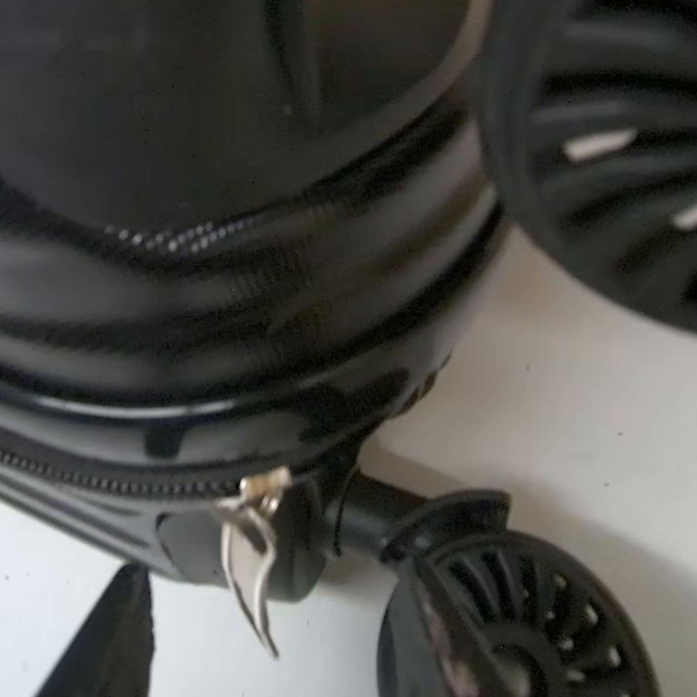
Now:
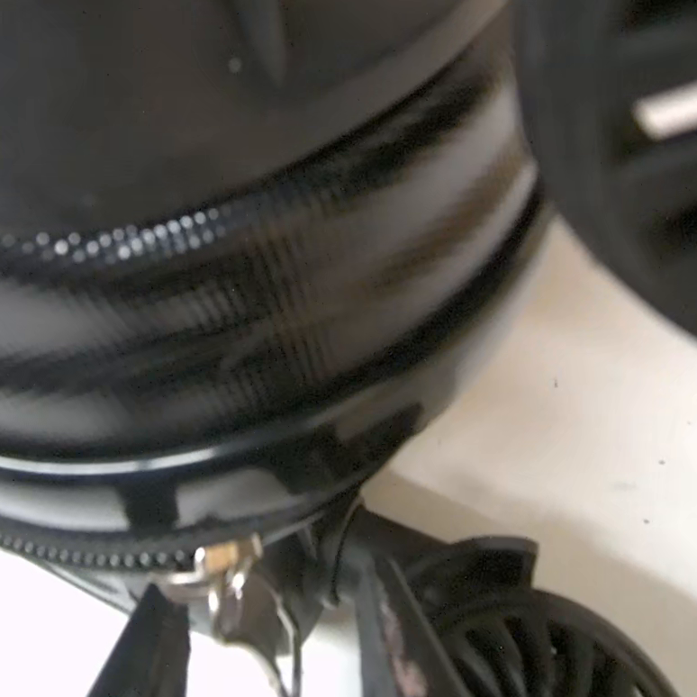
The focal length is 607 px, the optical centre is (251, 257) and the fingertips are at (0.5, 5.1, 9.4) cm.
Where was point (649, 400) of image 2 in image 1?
[608, 381]
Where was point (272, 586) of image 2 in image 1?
[287, 530]
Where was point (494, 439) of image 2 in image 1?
[474, 414]
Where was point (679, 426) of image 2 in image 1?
[633, 403]
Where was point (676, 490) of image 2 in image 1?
[631, 457]
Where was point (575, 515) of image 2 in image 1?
[544, 479]
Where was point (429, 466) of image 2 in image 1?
[417, 437]
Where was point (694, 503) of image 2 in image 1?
[647, 469]
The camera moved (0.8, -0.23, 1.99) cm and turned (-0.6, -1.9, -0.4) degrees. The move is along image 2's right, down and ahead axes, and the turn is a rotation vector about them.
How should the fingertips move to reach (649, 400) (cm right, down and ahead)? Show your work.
Same point in image 1: (608, 381)
Lens distortion: small
With the camera's turn undone = (608, 381) rotated by (0.6, 1.9, 0.4) degrees = (634, 379)
Disparity in y = 379 − 400 = -21 px
Pixels from centre = 379 − 257 = 122 px
Depth = (focal length × move down − pixels from centre × move ahead) / disparity = (607 × (-0.23) − 122 × 1.99) / (-21) = (-139.61 − 242.78) / (-21) = -382.39 / (-21) = 18.2 cm
Right of the camera ≈ 11.9 cm
Down from the camera ≈ 4.0 cm
From the fingertips = (right, down, depth) − fingertips = (11.9, 4.0, 18.2) − (0.5, 5.1, 9.4) = (11.4, -1.1, 8.8) cm
Is that point where the fingertips would close? no
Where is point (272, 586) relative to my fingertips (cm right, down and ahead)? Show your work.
Same point in image 1: (287, 530)
Lens distortion: small
With the camera's turn undone = (287, 530) rotated by (0.6, 1.9, 0.4) degrees = (305, 523)
Disparity in y = 523 − 586 = -63 px
Pixels from centre = 523 − 257 = 266 px
Depth = (focal length × move down − pixels from centre × move ahead) / disparity = (607 × (-0.23) − 266 × 1.99) / (-63) = (-139.61 − 529.34) / (-63) = -668.95 / (-63) = 10.6 cm
Right of the camera ≈ 0.4 cm
Down from the camera ≈ 5.4 cm
From the fingertips = (right, down, depth) − fingertips = (0.4, 5.4, 10.6) − (0.5, 5.1, 9.4) = (-0.1, 0.3, 1.2) cm
Is that point where the fingertips would close? maybe
